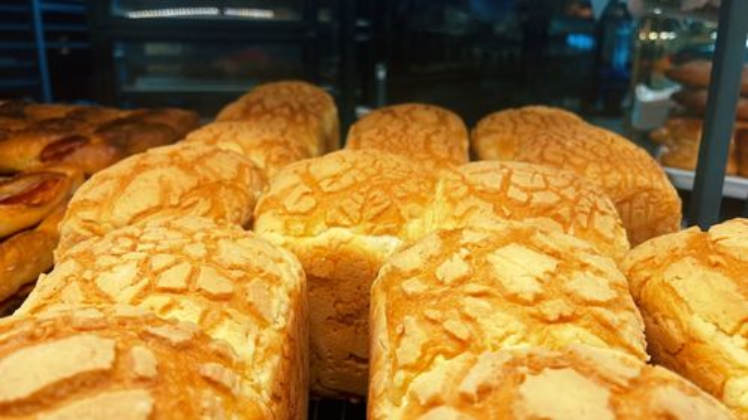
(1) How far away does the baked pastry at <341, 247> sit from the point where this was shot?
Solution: 17.1 in
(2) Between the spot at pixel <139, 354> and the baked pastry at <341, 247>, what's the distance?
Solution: 6.3 in
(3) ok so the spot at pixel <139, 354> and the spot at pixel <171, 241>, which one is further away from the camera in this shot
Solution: the spot at pixel <171, 241>
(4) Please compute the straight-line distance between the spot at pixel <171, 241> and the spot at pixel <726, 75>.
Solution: 10.7 in
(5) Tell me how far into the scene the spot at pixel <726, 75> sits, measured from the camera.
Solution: 16.3 in
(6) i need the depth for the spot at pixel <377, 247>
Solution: 17.0 in
